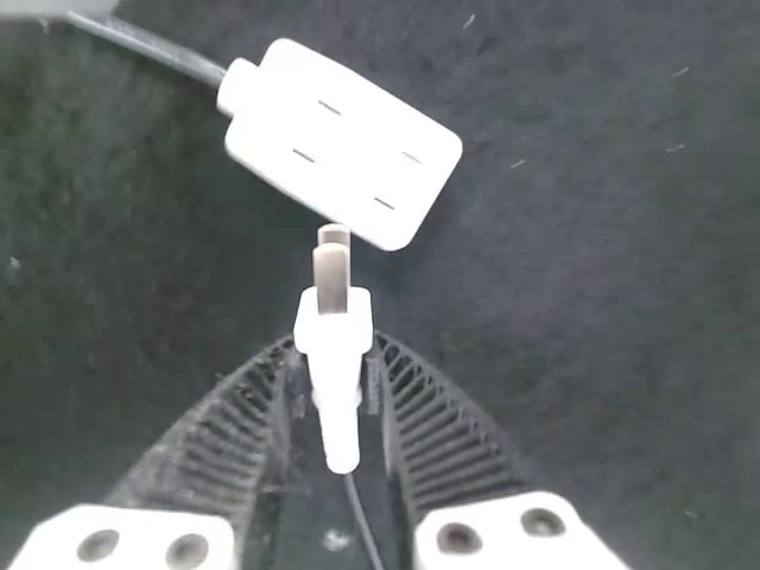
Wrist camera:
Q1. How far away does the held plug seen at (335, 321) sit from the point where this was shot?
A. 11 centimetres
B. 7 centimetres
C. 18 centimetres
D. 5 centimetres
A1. A

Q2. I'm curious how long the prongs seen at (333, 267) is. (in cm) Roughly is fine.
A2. 2 centimetres

